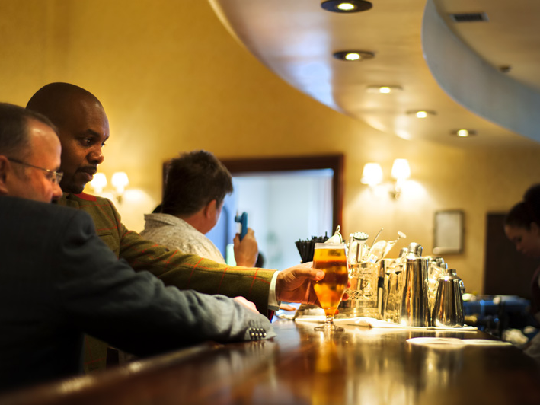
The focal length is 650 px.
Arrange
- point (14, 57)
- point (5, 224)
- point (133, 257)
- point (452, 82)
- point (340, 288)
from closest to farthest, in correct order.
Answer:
point (5, 224) → point (340, 288) → point (133, 257) → point (14, 57) → point (452, 82)

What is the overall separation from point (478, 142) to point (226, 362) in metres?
5.89

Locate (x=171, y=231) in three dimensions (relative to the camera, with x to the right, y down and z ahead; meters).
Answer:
(-0.37, 0.11, 2.48)

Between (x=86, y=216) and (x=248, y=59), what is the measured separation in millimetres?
6698

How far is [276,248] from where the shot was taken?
11.8 metres

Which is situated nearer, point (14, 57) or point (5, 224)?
point (5, 224)

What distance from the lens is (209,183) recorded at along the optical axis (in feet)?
8.85

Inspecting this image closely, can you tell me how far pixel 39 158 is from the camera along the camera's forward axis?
123 cm

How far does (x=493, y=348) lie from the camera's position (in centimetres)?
131

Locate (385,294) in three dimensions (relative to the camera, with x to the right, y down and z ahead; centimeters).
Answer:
(34, 27, 193)

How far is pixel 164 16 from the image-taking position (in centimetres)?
796

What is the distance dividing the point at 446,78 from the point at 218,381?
4058 mm

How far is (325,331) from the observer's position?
156cm

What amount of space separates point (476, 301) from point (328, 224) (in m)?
5.00

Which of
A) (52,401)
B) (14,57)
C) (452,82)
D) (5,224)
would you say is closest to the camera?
(52,401)

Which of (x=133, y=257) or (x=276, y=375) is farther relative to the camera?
(x=133, y=257)

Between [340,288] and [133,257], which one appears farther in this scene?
[133,257]

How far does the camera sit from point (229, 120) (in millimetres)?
7579

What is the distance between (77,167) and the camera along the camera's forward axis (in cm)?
193

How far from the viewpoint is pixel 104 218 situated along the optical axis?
1.92 meters

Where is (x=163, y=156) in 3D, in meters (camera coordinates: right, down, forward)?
(-1.30, -0.56, 7.96)

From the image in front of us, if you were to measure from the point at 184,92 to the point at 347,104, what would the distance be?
10.2 ft

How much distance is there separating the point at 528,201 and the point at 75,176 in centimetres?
328
